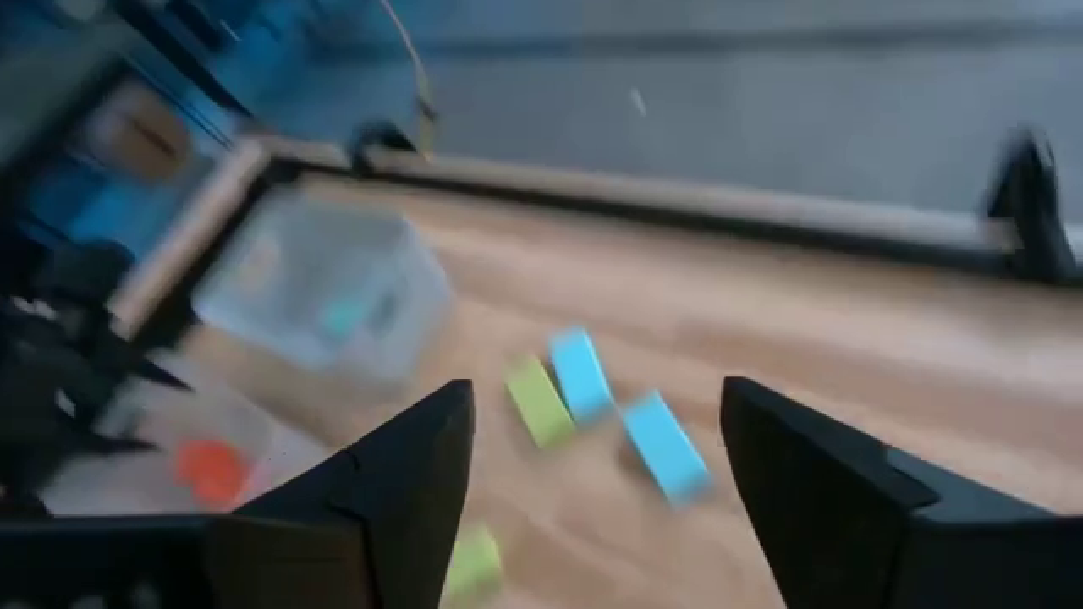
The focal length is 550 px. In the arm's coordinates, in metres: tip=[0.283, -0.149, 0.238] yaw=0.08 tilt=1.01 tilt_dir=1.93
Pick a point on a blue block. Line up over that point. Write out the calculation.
Blue block: pixel (655, 432)
Where the gripper would land: (755, 576)
Gap right in the image ≈ -0.043 m
Gap up in the image ≈ 0.083 m
Image right, in the arm's axes = (cos(yaw), sin(yaw)) = (cos(0.08), sin(0.08)) = (0.997, 0.080)
Image up, in the arm's axes = (-sin(yaw), cos(yaw)) = (-0.080, 0.997)
Move = gap right × image right + gap up × image up = -0.043 × (0.997, 0.080) + 0.083 × (-0.080, 0.997) = (-0.050, 0.079) m
New position = tip + move = (0.283, -0.149) + (-0.050, 0.079) = (0.233, -0.070) m
Length of the move = √((-0.050)² + 0.079²) = 0.093 m
Lined up already (within 0.02 m)? 0.093 ≥ 0.02, so no
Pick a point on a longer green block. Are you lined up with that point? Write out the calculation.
Longer green block: pixel (535, 396)
Where the gripper would land: (755, 576)
Gap right in the image ≈ -0.124 m
Gap up in the image ≈ 0.120 m
Image right, in the arm's axes = (cos(yaw), sin(yaw)) = (cos(0.08), sin(0.08)) = (0.997, 0.080)
Image up, in the arm's axes = (-sin(yaw), cos(yaw)) = (-0.080, 0.997)
Move = gap right × image right + gap up × image up = -0.124 × (0.997, 0.080) + 0.120 × (-0.080, 0.997) = (-0.133, 0.110) m
New position = tip + move = (0.283, -0.149) + (-0.133, 0.110) = (0.150, -0.039) m
Length of the move = √((-0.133)² + 0.110²) = 0.173 m
Lined up (within 0.02 m)? 0.173 ≥ 0.02, so no
